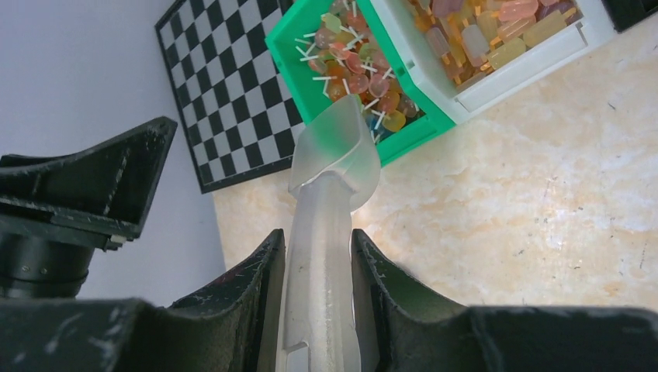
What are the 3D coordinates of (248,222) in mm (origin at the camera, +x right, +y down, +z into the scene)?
(-140, 59, 584)

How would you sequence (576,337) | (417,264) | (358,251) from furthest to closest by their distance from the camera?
1. (417,264)
2. (358,251)
3. (576,337)

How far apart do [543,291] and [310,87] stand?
30.9 centimetres

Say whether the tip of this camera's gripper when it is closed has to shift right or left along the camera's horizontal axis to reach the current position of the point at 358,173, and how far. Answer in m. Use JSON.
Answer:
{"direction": "right", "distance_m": 0.020}

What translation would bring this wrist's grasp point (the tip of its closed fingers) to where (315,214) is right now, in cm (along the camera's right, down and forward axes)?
(-0.2, -0.9, 0.1)

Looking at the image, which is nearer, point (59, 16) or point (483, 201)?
point (483, 201)

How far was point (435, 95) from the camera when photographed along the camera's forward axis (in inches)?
10.94

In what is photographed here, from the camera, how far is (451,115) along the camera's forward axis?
294 millimetres

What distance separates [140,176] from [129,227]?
36 millimetres

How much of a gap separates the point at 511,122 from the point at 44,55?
623mm

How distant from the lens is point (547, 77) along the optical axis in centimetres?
27.9

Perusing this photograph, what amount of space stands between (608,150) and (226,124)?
1.552ft

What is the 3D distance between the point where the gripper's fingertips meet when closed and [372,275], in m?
0.060

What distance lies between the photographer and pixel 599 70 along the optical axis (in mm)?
258

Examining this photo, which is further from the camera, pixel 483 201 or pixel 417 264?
pixel 417 264

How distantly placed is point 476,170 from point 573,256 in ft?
0.368

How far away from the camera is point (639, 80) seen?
0.246 m

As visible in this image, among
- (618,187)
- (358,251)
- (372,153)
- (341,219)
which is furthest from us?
(618,187)

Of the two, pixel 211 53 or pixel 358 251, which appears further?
pixel 211 53

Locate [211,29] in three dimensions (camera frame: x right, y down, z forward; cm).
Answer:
(-17.8, -24.1, 50.3)

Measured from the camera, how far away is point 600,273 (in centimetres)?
28.4

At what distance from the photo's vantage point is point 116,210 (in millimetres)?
223

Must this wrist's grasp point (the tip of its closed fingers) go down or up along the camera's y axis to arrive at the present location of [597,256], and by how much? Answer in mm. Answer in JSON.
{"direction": "down", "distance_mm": 38}

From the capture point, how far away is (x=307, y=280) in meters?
0.128

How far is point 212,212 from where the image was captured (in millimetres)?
708

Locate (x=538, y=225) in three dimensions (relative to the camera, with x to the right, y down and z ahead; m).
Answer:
(0.193, 0.035, 0.306)
